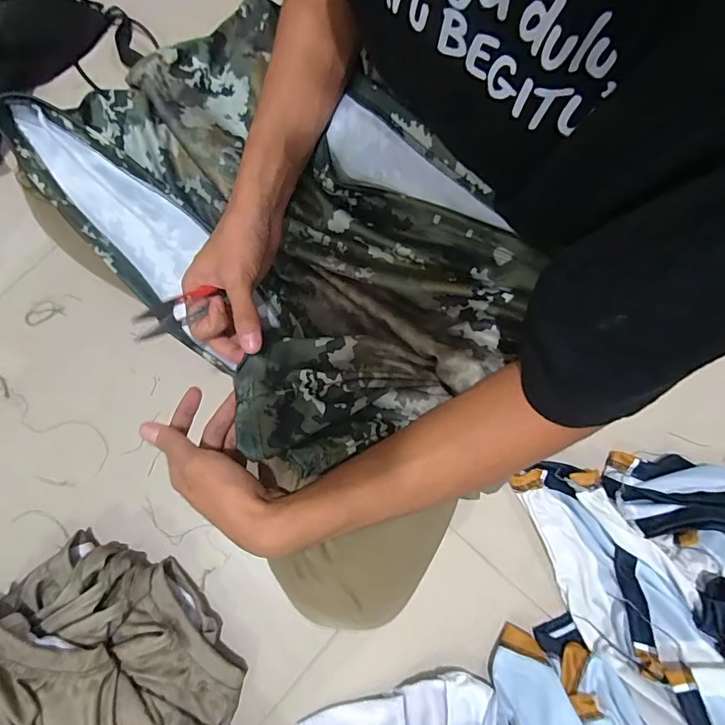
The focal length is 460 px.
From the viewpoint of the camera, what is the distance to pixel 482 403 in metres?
0.33

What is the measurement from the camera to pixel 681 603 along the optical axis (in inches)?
19.69

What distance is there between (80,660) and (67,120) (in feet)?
1.72

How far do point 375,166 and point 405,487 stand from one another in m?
0.28

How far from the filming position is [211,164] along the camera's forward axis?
443mm

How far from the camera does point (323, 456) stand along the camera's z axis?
1.110 feet

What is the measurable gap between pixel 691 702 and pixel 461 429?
381 millimetres

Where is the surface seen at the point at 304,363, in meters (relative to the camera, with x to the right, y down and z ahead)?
(-0.052, 0.001, 0.398)

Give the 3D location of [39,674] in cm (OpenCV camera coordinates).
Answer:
(-31.2, 30.1, 41.4)

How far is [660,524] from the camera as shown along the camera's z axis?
541mm

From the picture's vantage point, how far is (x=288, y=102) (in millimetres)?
394

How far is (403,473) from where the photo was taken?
1.030ft

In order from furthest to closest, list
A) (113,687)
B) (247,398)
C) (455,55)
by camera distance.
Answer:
(113,687) → (247,398) → (455,55)

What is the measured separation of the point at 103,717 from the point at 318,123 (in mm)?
601

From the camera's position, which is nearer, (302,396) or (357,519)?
(357,519)

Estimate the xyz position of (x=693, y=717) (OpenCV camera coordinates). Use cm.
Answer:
(30.1, 32.7, 44.5)

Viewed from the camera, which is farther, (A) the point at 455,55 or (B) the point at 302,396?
(B) the point at 302,396

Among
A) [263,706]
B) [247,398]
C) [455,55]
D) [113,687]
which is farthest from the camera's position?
[263,706]

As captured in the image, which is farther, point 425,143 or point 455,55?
point 425,143

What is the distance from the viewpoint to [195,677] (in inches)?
18.17

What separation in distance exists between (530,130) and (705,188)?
148mm

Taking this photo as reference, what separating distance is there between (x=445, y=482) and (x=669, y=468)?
1.368 feet

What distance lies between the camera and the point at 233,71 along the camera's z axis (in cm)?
48.6
